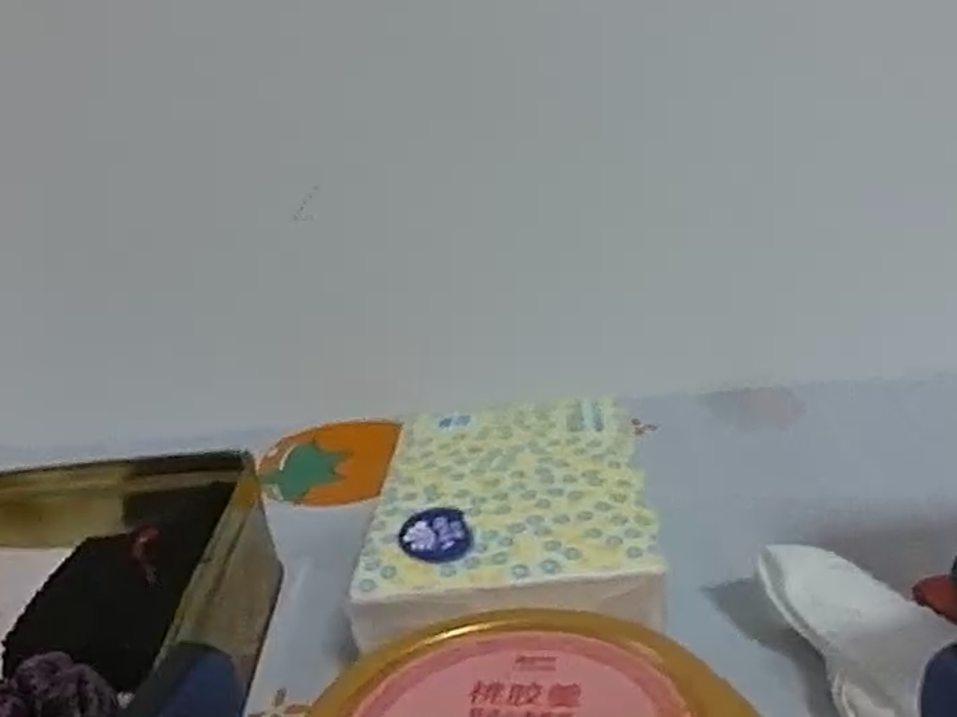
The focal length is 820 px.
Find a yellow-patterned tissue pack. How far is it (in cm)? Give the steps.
Position in the image: (515, 517)
Endpoints: (363, 536), (654, 511)
Span in pixels = √((654 − 363)² + (536 − 511)²) = 292 px
Physical span ≈ 8.9 cm
Depth = focal length × physical span / span in pixels = 820 × 8.9 / 292 = 25.0 cm
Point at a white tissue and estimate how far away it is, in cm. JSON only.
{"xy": [852, 641], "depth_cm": 22.6}
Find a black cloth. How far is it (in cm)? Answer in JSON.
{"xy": [106, 598], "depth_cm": 25.1}
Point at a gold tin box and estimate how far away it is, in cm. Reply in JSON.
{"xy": [227, 557], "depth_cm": 25.0}
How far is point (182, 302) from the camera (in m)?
0.427
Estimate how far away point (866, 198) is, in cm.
43.0
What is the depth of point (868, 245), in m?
0.441
